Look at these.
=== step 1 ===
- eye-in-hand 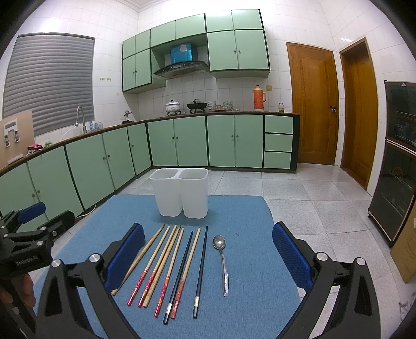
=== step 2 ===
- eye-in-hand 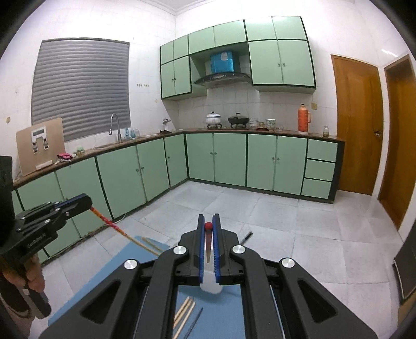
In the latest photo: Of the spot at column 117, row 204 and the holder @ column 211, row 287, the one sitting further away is the spot at column 117, row 204.
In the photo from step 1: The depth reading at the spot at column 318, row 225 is 97.7 cm.
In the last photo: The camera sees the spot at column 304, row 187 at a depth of 166.1 cm.
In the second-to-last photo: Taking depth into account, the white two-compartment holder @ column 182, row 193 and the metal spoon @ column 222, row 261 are 19.5 cm apart.
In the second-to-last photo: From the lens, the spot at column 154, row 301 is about 20.0 cm away.
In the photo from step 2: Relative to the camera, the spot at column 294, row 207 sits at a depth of 158.1 cm.
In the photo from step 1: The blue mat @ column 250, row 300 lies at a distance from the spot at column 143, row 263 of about 22.2 cm.
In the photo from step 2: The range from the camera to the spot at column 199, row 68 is 214.1 cm.
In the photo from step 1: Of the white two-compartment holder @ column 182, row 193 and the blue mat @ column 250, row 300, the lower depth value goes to the blue mat.
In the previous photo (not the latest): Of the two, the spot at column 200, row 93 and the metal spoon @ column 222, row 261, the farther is the spot at column 200, row 93.
